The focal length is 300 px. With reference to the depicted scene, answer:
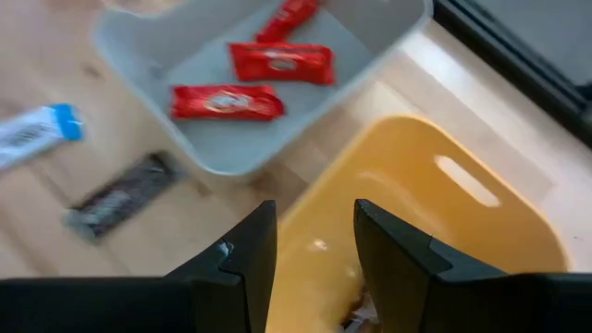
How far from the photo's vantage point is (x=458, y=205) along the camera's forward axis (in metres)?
0.215

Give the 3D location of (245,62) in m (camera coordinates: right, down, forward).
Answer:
(-0.040, -0.084, 0.247)

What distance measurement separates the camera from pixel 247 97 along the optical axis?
0.244 metres

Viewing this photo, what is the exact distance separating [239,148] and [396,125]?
0.409 ft

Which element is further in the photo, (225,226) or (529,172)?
(529,172)

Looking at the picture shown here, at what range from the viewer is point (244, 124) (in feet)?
0.830

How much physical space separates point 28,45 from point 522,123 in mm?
451

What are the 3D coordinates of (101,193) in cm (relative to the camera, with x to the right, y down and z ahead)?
(-14.5, 2.2, 22.5)

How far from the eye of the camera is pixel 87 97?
0.253 m

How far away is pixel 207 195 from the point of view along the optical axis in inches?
9.46

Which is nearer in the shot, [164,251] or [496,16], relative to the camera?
[164,251]

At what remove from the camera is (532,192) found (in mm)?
262

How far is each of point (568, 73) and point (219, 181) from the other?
0.343 metres

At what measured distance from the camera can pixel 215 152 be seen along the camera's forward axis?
245mm

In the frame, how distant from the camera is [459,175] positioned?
19.7cm

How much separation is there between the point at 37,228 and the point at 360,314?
0.803 feet

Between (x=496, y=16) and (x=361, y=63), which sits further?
(x=496, y=16)

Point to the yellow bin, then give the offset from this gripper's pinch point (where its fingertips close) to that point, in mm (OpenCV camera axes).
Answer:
[444, 203], offset (102, 11, 115)
